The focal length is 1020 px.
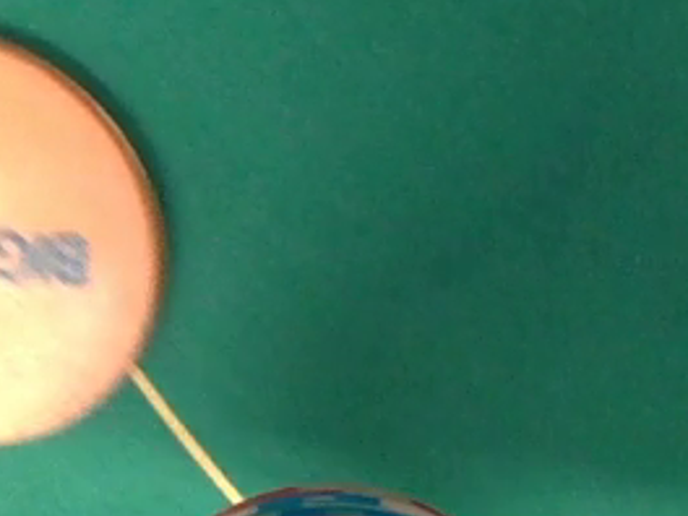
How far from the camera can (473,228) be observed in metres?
0.11

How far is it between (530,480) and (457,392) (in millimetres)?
14

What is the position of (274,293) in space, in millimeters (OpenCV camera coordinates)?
(-8, 4, 117)

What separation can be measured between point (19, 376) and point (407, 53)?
5.8 cm

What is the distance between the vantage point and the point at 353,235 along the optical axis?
11.4 cm

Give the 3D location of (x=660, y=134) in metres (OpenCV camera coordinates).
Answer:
(0.034, -0.013, 0.109)

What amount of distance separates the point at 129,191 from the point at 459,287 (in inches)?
1.51

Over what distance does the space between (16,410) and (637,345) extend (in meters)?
0.07

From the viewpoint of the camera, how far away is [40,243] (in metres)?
0.11

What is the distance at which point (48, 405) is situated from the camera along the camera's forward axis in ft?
0.39

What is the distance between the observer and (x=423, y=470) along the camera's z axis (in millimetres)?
122

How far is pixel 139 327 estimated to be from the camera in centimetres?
11.6

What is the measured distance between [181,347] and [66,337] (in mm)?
13

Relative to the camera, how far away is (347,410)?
0.12 metres

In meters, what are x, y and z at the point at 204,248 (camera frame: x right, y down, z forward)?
(-0.016, -0.001, 0.116)

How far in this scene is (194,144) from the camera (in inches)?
4.43

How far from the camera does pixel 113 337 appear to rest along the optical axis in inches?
4.57

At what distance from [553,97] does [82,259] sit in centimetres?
5.5
